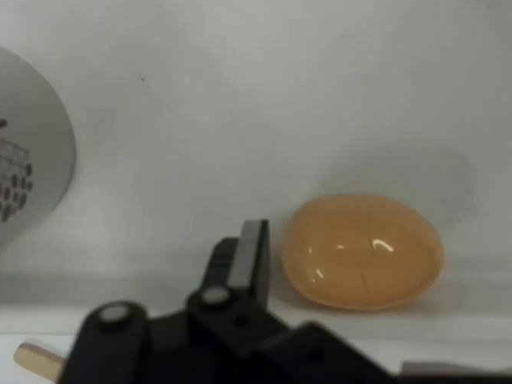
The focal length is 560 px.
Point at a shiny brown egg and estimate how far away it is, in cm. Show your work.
Location: (361, 244)
Edge pixels: (282, 252), (443, 252)
Apparent size = 443 - 282 = 161 px
Actual size ~ 5.9 cm
Distance = focal length * actual size / apparent size = 560 * 5.9 / 161 = 20.5 cm
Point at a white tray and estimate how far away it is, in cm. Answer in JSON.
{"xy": [507, 64], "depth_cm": 22.2}
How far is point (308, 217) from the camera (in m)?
0.204
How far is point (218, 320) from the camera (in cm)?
10.8
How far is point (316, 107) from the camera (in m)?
0.227
